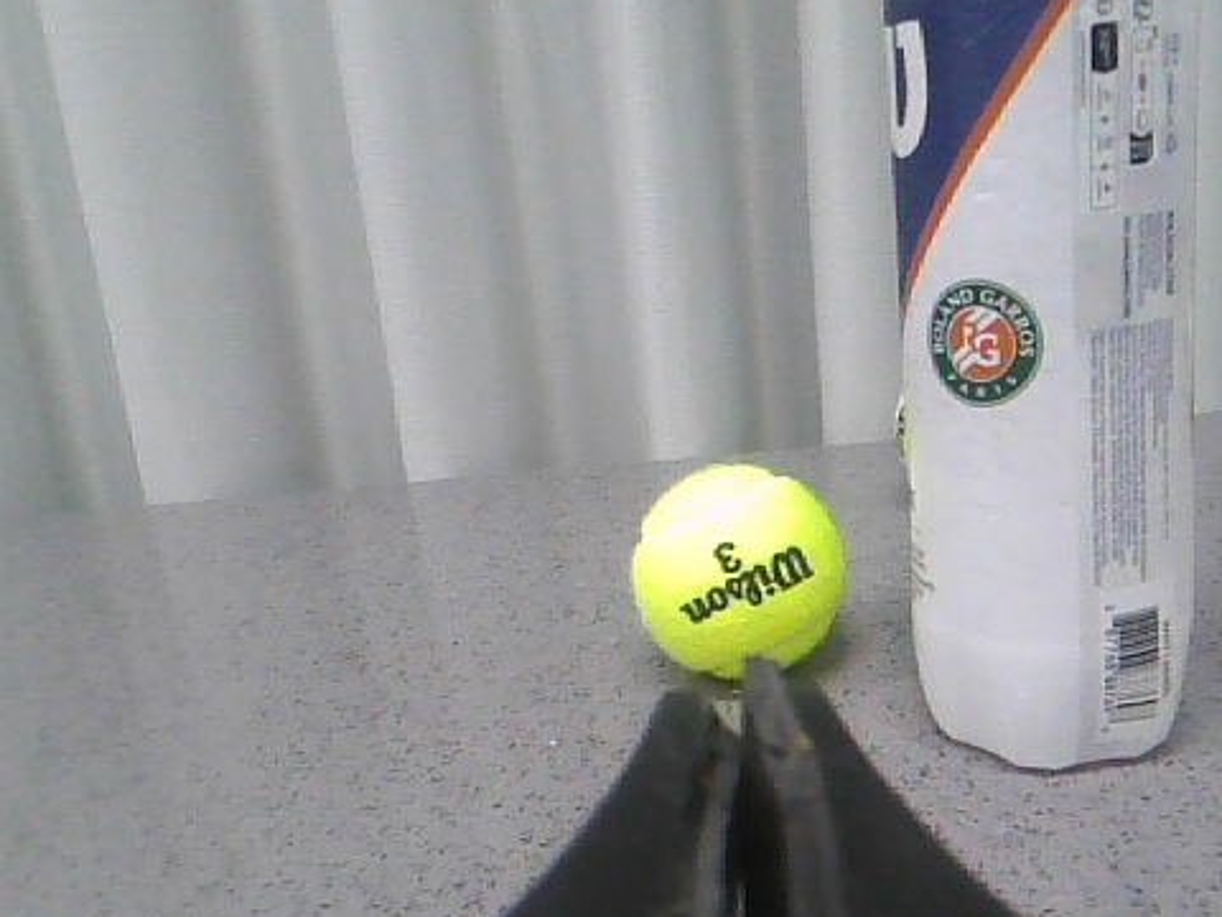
Would a finger opening of 1 inch be wide enough for the tennis ball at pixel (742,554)? Answer in JSON.
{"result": false}
Relative to the tennis can at pixel (1042,47), where is the tennis ball at pixel (742,554) along the camera's left/right, up/down and forward/back axes? Report lengths in inches. Use signs: + is right and up and forward. Answer in JSON.
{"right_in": -2.5, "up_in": -4.5, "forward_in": 3.9}
